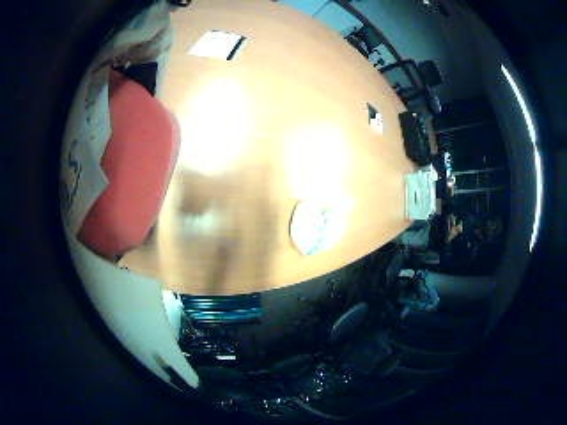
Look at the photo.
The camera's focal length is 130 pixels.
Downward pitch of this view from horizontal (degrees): 65
